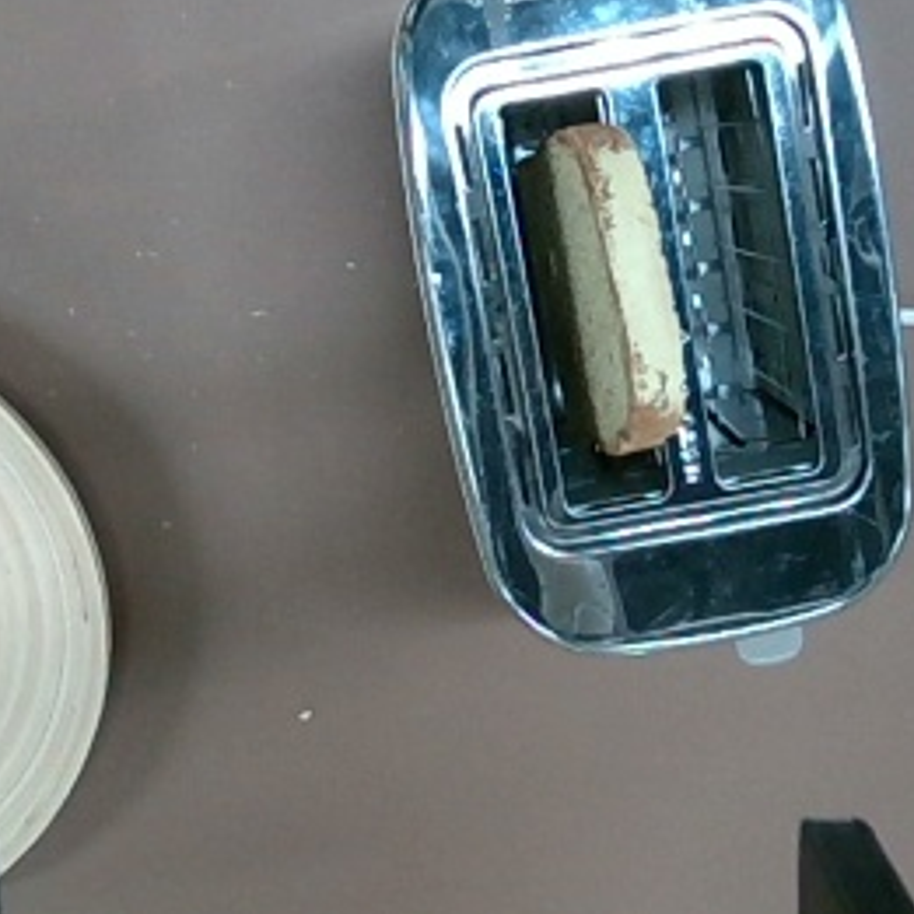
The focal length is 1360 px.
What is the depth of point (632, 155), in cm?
41.6
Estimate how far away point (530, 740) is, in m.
0.659
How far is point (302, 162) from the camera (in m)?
0.618
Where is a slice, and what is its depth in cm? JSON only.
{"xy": [618, 281], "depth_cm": 41.2}
